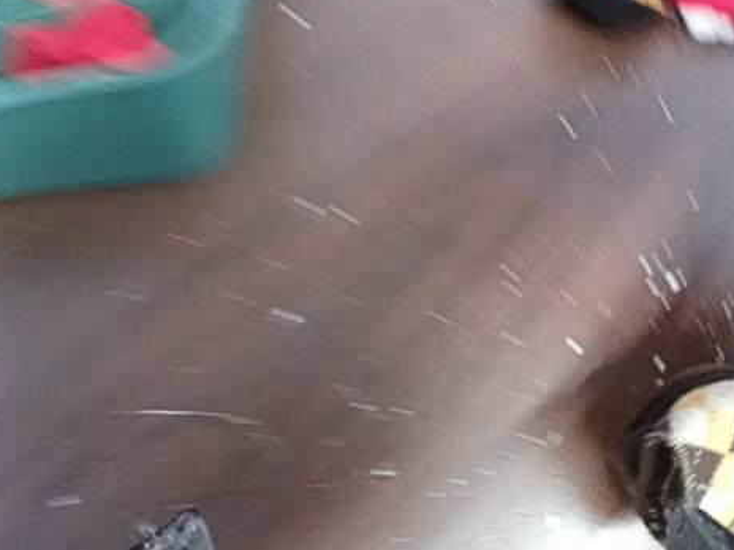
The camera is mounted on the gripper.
- For this image, determine the depth of the surface at <589, 233>.
- 232 mm
- Camera-to-surface at <48, 62> range?
- 191 mm
- What is the true 3D distance from the surface at <499, 414> to the surface at <527, 2>?
- 241 mm
